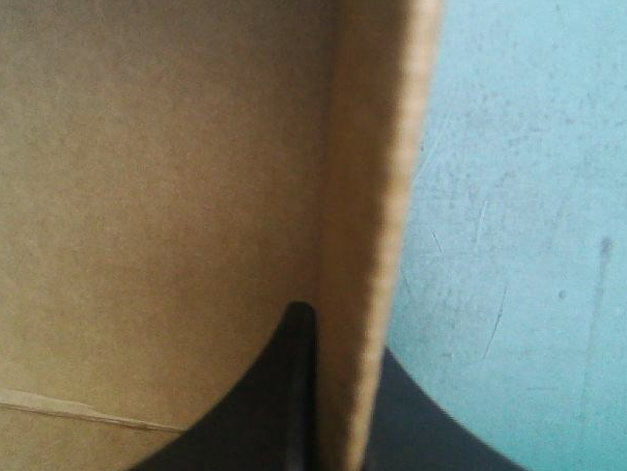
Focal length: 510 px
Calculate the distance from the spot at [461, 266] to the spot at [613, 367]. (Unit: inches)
3.9 inches
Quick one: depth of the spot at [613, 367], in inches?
11.4 inches
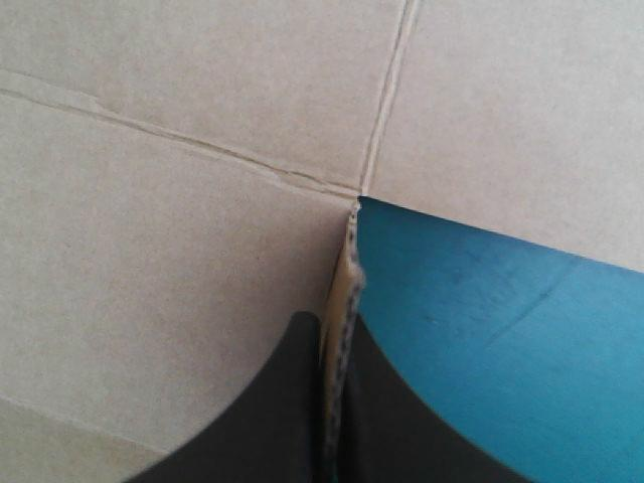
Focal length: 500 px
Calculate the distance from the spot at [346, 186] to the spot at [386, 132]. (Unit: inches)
0.8 inches
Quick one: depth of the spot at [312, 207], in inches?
6.3 inches
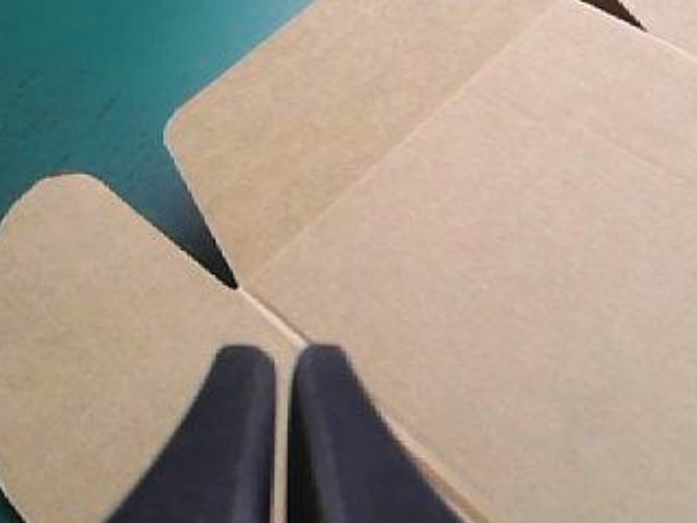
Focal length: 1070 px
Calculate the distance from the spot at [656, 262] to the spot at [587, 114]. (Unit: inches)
2.5 inches
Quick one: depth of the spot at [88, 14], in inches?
22.4 inches
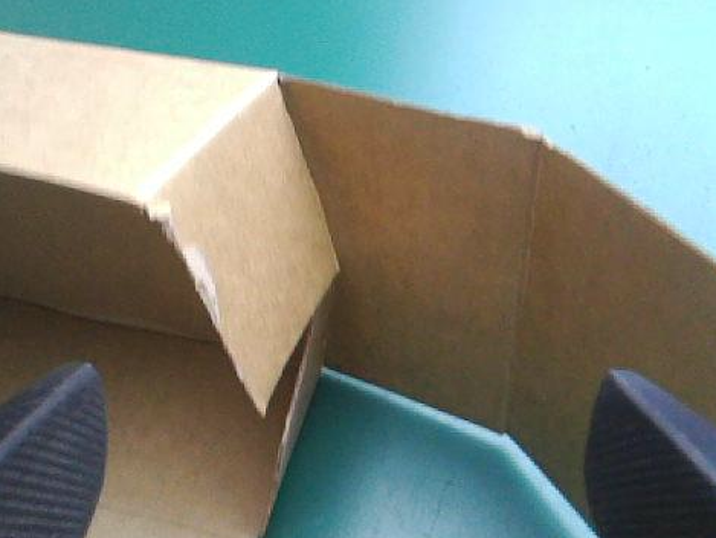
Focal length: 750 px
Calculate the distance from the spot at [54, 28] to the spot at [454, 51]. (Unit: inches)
13.6 inches
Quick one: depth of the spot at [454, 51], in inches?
23.1 inches
